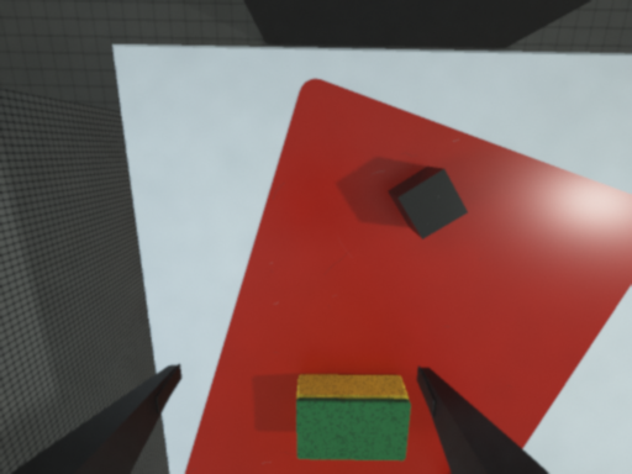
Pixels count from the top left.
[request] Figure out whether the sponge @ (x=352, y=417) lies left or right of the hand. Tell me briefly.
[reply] Right, no doubt.
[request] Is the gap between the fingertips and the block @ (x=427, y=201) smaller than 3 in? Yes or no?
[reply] No
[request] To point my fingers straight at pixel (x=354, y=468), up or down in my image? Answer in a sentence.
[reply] I'd say down.
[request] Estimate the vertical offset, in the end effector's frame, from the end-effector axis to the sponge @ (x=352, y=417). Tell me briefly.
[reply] Around 4.9 in down, I think.
